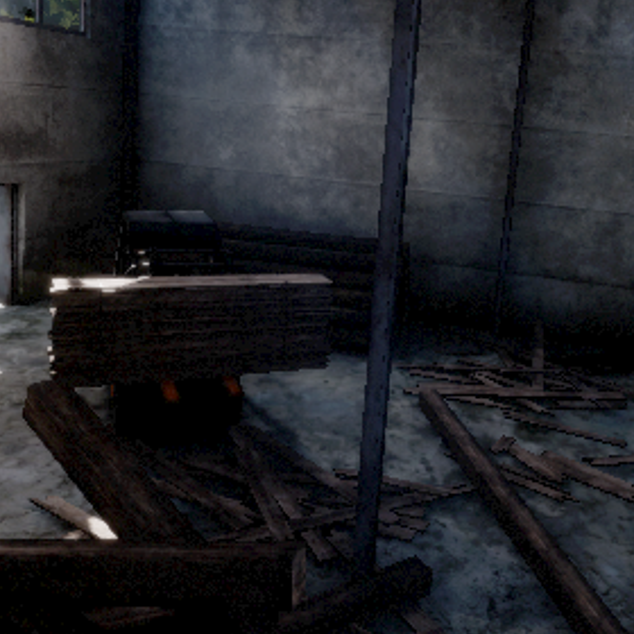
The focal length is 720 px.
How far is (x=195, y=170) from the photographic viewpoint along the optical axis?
49.1 ft

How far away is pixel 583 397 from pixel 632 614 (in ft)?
14.8

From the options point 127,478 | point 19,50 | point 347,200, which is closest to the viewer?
point 127,478

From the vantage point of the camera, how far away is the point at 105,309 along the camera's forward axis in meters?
7.20

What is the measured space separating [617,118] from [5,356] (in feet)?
34.0

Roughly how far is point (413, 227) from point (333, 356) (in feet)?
10.8

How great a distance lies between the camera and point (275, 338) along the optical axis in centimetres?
782

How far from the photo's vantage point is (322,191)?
46.1 feet

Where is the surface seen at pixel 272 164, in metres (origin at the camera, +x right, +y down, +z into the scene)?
(-0.81, -3.06, 14.31)

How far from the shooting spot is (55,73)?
43.3 feet

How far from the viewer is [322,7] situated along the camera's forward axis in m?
13.2

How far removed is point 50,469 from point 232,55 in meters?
8.98

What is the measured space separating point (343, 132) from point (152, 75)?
4206 millimetres

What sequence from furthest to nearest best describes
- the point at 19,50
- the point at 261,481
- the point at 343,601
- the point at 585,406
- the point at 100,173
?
the point at 100,173
the point at 19,50
the point at 585,406
the point at 261,481
the point at 343,601

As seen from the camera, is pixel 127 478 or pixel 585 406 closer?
pixel 127 478

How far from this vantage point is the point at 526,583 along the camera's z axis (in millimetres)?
6394

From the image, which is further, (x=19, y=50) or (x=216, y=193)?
(x=216, y=193)

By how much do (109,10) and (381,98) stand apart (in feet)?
18.3

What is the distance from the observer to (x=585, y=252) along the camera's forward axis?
1248cm

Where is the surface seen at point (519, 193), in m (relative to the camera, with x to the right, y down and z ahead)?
(3.71, -2.26, 12.66)

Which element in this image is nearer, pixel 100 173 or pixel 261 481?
pixel 261 481

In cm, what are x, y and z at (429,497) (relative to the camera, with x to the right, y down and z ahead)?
(119, 180, 758)

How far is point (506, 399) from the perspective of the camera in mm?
10331
